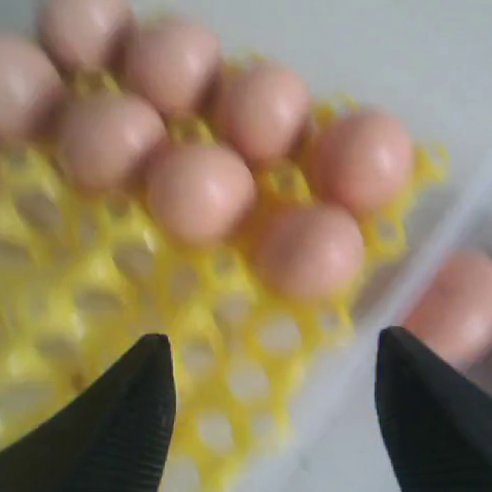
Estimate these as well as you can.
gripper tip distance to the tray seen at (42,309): 106 millimetres
